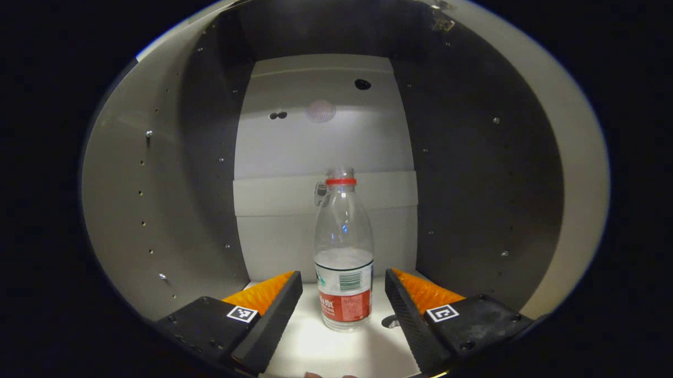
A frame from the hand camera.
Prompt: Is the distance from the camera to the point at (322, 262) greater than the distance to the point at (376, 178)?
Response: no

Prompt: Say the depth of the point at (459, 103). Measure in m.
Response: 0.166

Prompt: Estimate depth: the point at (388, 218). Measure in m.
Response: 0.321

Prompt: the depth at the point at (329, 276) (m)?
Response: 0.149

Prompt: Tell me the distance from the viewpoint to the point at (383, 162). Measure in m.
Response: 0.328

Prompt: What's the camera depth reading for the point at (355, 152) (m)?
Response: 0.325

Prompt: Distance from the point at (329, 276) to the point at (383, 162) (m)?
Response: 0.254

